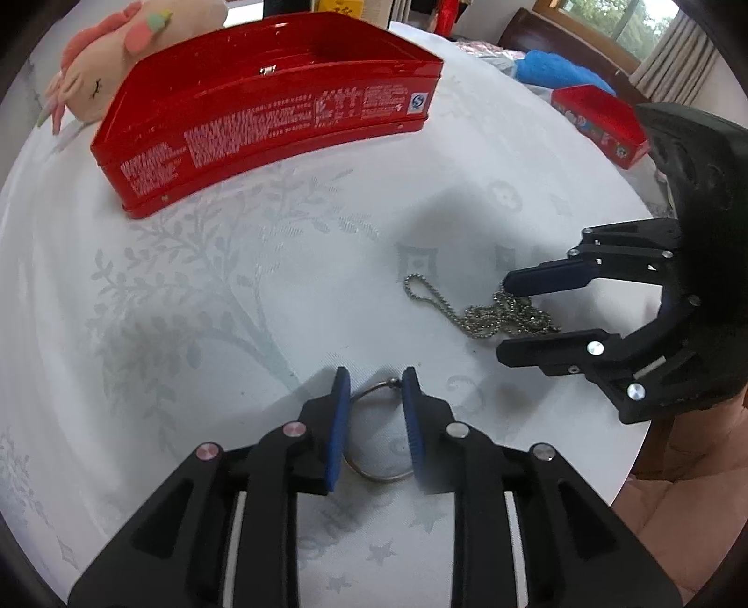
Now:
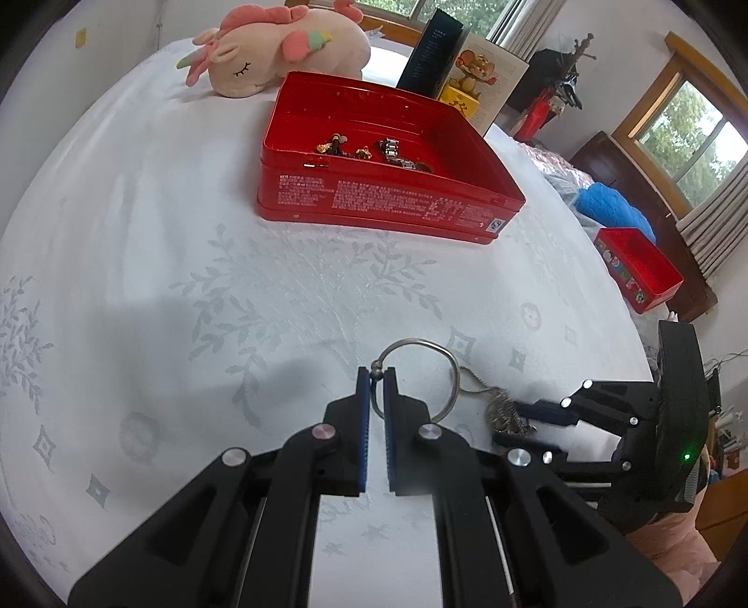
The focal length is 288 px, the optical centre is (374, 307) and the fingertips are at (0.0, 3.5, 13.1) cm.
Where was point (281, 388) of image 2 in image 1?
[197, 417]
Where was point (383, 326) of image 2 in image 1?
[296, 279]
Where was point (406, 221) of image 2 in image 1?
[297, 139]
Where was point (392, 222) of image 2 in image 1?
[280, 148]
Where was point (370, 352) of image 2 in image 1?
[287, 323]
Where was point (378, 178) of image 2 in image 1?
[229, 105]
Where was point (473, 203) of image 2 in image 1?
[372, 82]
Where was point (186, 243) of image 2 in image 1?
[76, 291]
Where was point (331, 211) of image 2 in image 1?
[199, 172]
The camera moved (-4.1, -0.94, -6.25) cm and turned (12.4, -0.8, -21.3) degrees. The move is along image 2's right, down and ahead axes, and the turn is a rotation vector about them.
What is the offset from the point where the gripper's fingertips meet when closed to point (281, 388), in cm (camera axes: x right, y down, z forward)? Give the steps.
Match in image 1: (197, 417)
Lens distortion: too large to triangulate
Estimated depth ~ 16.2 cm
Right of the camera ~ -5.6 cm
Down from the camera ~ 4.8 cm
Offset = (right, down, depth) - fingertips = (-5.6, 4.8, 16.2) - (0.0, 3.5, 13.1) = (-5.6, 1.3, 3.1) cm
Between the fingers? no
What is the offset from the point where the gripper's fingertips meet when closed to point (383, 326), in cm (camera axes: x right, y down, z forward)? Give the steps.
Match in image 1: (296, 279)
Lens distortion: small
Without the rotation = (296, 279) rotated by (-12.4, 0.8, 21.3) degrees = (305, 315)
Disparity in x = 305 - 383 = -78 px
Pixels from centre = 305 - 374 = -69 px
Depth = (focal length * move right - pixels from centre * move ahead) / disparity = (288 * (-4.1) - (-69) * (-6.25)) / (-78) = (-1180.8 - 431.25) / (-78) = -1612.05 / (-78) = 20.7 cm
Right of the camera = (x - centre x) * depth / focal length = (383 - 374) * 20.7 / 288 = 0.6 cm
Down from the camera = (y - centre y) * depth / focal length = (326 - 307) * 20.7 / 288 = 1.4 cm
Offset = (right, down, depth) - fingertips = (0.6, 1.4, 20.7) - (0.0, 3.5, 13.1) = (0.6, -2.1, 7.6) cm
Between the fingers? no
